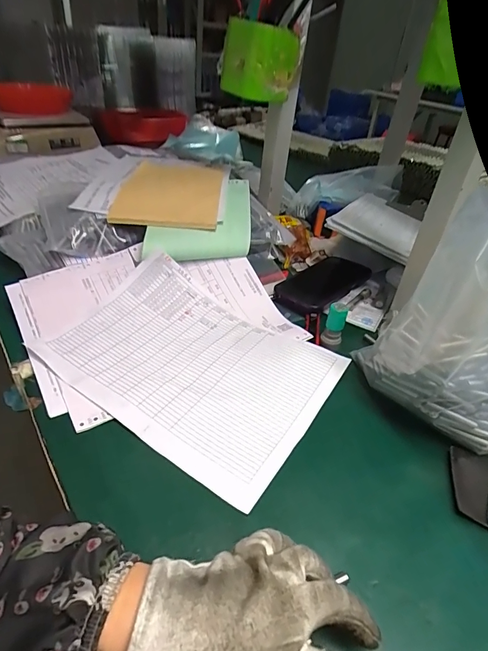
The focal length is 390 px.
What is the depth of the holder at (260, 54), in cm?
50.2
